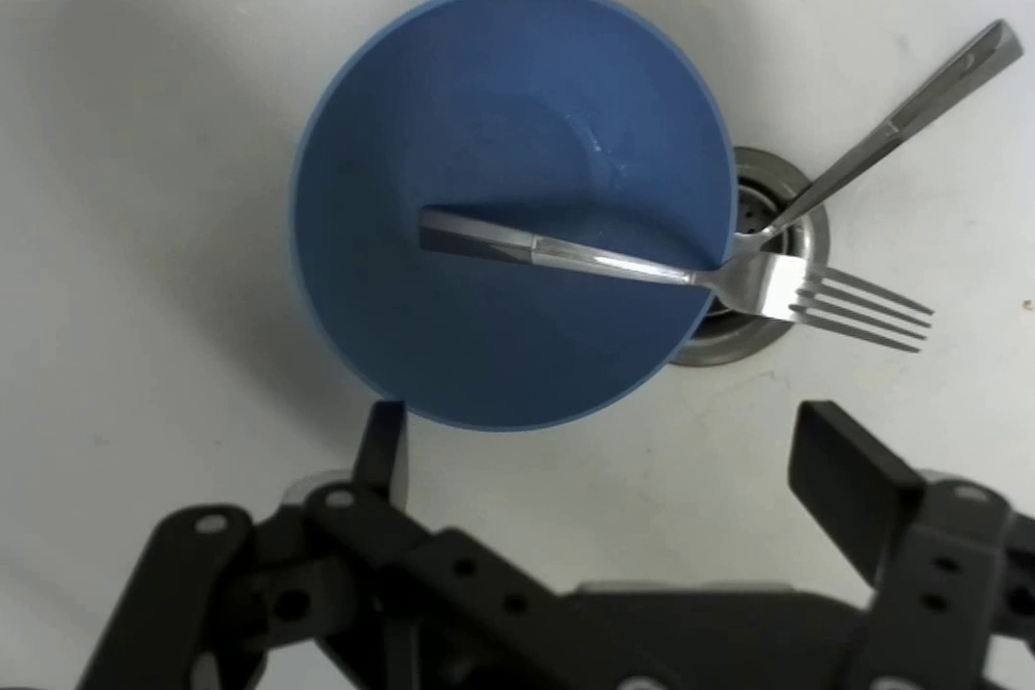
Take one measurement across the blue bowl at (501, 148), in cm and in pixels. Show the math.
Actual size ≈ 16.4 cm
Edge pixels: (291, 209), (736, 209)
Size in pixels = 736 - 291 = 445 px
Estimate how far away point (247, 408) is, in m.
0.293
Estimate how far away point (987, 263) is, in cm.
35.2
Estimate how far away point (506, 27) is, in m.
0.268
